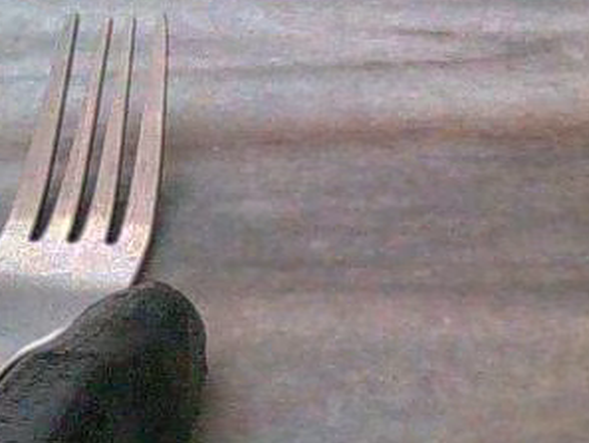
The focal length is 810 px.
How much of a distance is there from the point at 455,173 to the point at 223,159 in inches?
1.40

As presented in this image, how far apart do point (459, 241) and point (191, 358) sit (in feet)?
0.132

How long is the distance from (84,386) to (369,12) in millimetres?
101

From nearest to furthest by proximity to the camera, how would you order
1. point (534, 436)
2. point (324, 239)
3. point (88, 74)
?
point (534, 436), point (324, 239), point (88, 74)

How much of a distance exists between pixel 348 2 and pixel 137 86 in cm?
4.4

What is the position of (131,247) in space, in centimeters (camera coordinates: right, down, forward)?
(-2.3, 0.4, 11.4)

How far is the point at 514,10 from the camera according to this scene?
150 millimetres

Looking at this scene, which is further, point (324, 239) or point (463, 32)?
point (463, 32)

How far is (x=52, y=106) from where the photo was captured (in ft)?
0.443

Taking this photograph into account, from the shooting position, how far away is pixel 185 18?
15.5 centimetres

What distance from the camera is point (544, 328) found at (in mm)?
97

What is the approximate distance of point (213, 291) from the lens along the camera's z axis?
108 mm

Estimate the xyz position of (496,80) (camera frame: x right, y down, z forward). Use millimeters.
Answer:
(34, -24, 135)

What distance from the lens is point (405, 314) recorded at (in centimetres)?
10.1

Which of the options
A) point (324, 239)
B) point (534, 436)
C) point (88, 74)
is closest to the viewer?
point (534, 436)

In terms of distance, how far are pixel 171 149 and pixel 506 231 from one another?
5.4 cm

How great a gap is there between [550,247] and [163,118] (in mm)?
64

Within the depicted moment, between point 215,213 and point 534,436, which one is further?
point 215,213

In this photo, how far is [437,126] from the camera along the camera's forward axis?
5.02 inches

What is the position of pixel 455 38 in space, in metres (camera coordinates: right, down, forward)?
(0.029, -0.033, 0.144)

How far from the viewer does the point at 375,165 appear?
0.122 m

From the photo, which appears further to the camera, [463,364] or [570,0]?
[570,0]

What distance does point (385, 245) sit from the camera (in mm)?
110
